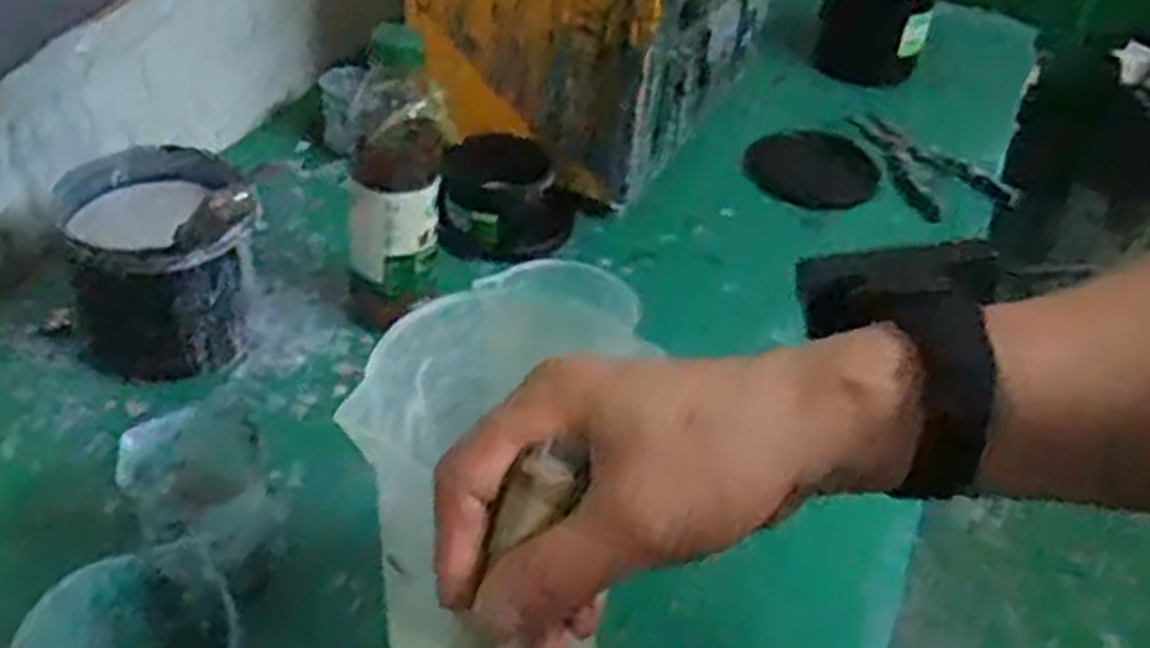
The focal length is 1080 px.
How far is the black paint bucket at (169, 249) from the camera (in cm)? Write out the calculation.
Edge pixels: (156, 145), (156, 381)
Actual size ≈ 16.2 cm
Size in the image = 381 - 145 = 236 px
Distance from the camera = focal length * actual size / size in the image = 1080 * 16.2 / 236 = 74.1 cm
